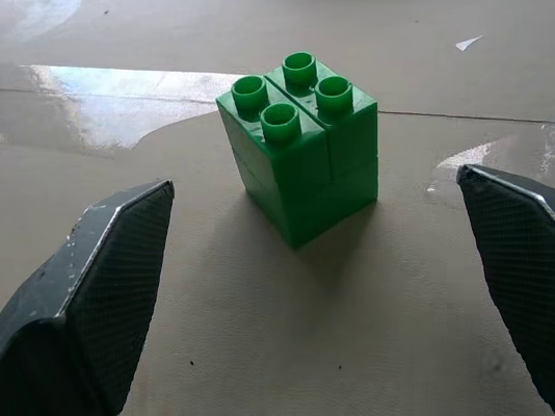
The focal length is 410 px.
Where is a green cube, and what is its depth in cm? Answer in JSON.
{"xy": [299, 144], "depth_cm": 10.4}
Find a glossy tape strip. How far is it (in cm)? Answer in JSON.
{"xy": [84, 100], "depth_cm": 23.0}
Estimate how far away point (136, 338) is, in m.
0.076
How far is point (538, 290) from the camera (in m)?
0.071
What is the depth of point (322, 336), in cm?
10.9
